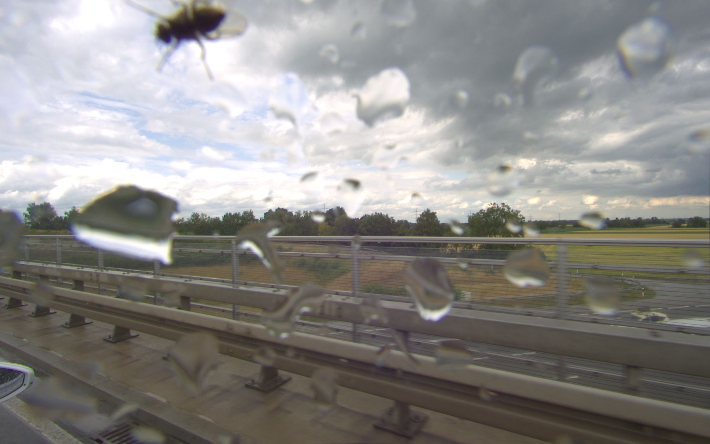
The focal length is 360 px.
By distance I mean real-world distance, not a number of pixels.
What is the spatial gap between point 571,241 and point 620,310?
4196 cm

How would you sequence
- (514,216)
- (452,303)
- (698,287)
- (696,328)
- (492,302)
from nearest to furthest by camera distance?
(698,287) → (696,328) → (452,303) → (492,302) → (514,216)

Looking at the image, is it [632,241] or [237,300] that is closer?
[632,241]

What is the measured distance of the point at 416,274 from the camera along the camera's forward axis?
69360 mm

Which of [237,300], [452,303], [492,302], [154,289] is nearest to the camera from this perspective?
[154,289]

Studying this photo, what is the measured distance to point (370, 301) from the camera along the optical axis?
41.9 metres

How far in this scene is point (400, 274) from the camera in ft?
229

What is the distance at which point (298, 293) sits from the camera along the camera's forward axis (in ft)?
167

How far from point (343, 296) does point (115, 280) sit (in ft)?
133

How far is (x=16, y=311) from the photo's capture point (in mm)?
6248

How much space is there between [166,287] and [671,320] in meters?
37.5

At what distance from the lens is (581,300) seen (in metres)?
42.1

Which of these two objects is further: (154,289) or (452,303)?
(452,303)

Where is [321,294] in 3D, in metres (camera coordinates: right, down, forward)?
(-4.84, 8.95, 51.64)

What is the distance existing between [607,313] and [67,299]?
42.1 meters

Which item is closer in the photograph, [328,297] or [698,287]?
[698,287]

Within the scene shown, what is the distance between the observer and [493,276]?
6573 cm

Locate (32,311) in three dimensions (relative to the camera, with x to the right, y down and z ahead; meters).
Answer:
(-5.58, 1.37, 6.26)

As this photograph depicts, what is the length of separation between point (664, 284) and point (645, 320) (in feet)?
111

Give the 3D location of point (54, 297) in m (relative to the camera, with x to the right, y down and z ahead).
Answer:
(-4.27, 0.94, 5.15)

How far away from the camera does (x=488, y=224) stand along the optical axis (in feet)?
257

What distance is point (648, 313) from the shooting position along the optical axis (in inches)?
1154

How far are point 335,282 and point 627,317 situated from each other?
43.1m
